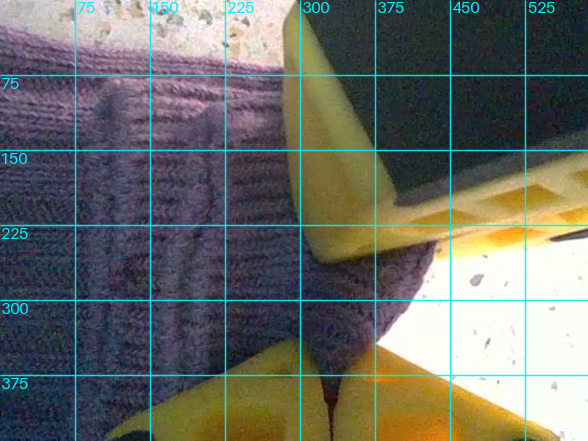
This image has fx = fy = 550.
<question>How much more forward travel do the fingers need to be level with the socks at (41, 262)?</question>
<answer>10 mm</answer>
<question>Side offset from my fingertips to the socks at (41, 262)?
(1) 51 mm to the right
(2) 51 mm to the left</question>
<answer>2</answer>
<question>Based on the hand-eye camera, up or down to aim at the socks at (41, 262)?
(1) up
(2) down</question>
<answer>1</answer>
